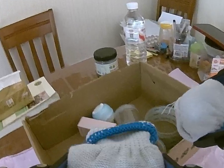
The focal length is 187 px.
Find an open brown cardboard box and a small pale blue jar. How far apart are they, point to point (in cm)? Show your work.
Open brown cardboard box: pixel (59, 124), depth ≈ 38.2 cm
Small pale blue jar: pixel (102, 112), depth ≈ 39.6 cm
Difference across the image ≈ 9.5 cm
Depth difference = 39.6 − 38.2 = 1.4 cm
Straight-line distance = √(difference across the image² + depth difference²) = √(9.5² + 1.4²) = 9.6 cm
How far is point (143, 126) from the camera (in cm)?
15.1
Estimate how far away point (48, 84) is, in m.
0.551
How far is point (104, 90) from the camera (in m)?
0.409
